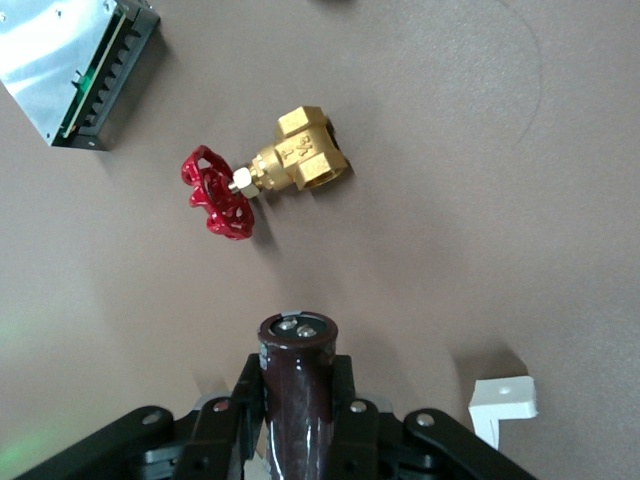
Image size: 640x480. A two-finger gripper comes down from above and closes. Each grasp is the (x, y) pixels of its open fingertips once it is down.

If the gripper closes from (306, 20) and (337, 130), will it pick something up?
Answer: No

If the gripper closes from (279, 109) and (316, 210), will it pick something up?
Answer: Yes

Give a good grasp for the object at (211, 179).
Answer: [[204, 118], [278, 262]]

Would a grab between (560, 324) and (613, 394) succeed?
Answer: No

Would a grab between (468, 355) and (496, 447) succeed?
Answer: Yes

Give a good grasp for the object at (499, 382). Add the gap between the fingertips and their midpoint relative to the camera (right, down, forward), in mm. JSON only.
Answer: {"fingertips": [[467, 356], [537, 423]], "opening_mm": 41, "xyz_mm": [82, 66, 176]}

